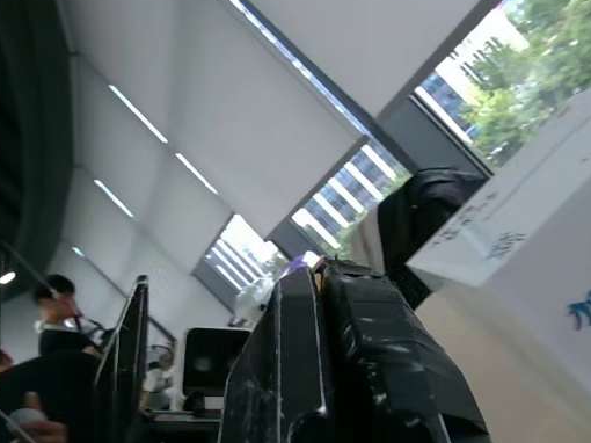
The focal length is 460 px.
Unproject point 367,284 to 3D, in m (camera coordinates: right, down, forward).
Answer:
(0.012, 0.011, 0.078)

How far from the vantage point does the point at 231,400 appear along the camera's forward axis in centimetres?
6.5

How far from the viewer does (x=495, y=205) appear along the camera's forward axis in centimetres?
27.0

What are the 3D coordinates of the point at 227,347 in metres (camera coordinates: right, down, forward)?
(-0.035, 0.064, 0.228)

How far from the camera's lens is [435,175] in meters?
0.918

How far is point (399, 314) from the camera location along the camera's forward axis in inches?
2.72

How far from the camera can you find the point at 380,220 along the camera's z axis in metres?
1.009

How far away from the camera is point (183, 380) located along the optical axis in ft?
0.704

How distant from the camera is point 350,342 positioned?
0.209ft

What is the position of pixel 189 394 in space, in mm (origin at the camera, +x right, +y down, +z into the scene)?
(-51, 83, 213)

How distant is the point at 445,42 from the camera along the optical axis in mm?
1131

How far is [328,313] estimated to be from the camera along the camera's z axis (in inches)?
3.00
